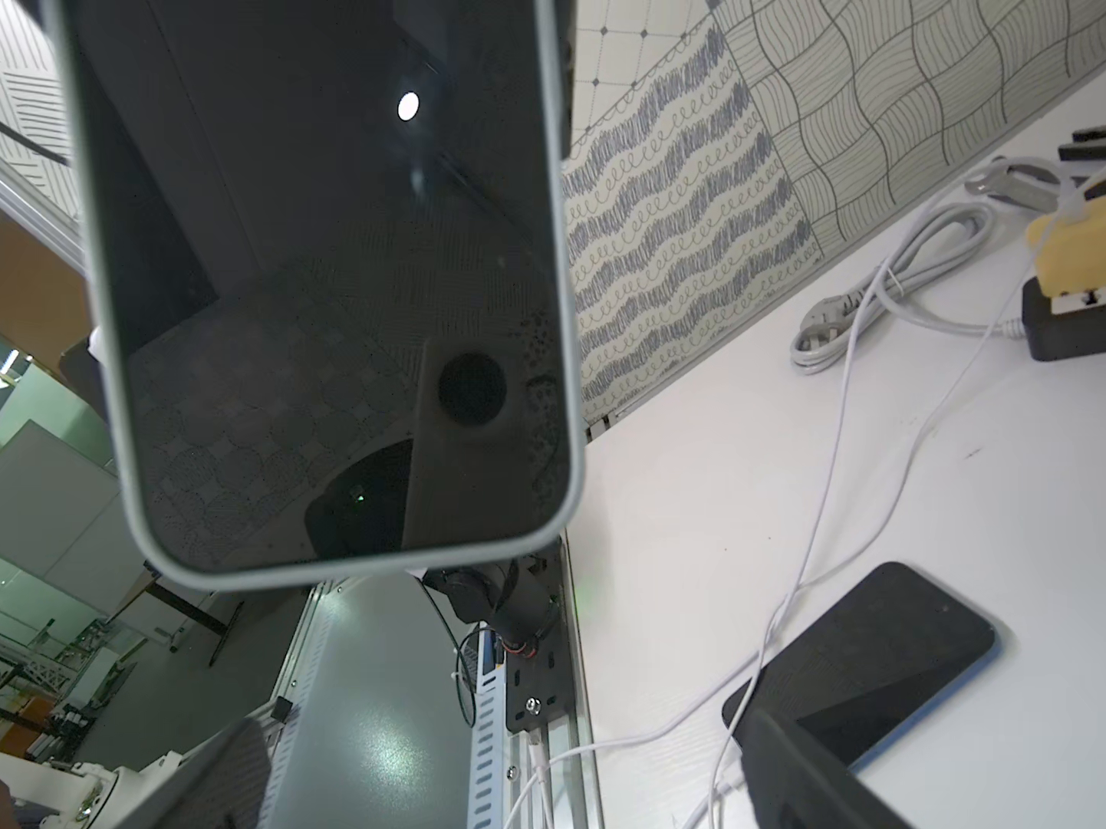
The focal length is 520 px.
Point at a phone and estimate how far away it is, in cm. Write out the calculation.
Location: (316, 155)
Endpoints: (91, 297), (566, 273)
Size in pixels = √((566 - 91)² + (297 - 273)²) = 476 px
Physical size ≈ 7.2 cm
Depth = focal length × physical size / size in pixels = 520 × 7.2 / 476 = 7.9 cm
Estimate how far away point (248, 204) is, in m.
0.078
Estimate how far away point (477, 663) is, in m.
0.552
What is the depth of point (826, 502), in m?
0.392
